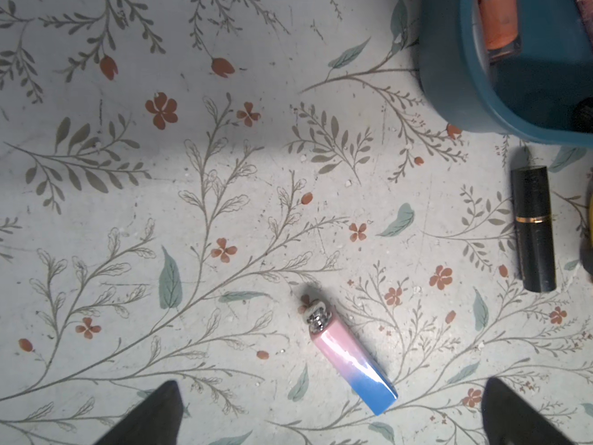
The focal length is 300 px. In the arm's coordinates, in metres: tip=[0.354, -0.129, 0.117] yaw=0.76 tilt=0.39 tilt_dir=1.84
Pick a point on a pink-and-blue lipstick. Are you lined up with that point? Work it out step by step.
Pink-and-blue lipstick: pixel (334, 338)
Going straight down, the gripper lands at: (299, 285)
Gap right in the image ≈ 0.018 m
Gap up in the image ≈ -0.025 m
Image right, in the arm's axes = (cos(yaw), sin(yaw)) = (cos(0.76), sin(0.76)) = (0.725, 0.689)
Image up, in the arm's axes = (-sin(yaw), cos(yaw)) = (-0.689, 0.725)
Move = gap right * image right + gap up * image up = 0.018 * (0.725, 0.689) + (-0.025) * (-0.689, 0.725) = (0.030, -0.006) m
Target = tip + move = (0.354, -0.129) + (0.030, -0.006) = (0.384, -0.135) m
Length of the move = sqrt(0.030^2 + (-0.006)^2) = 0.031 m
Lined up (within 0.02 m)? 0.031 >= 0.02, so no
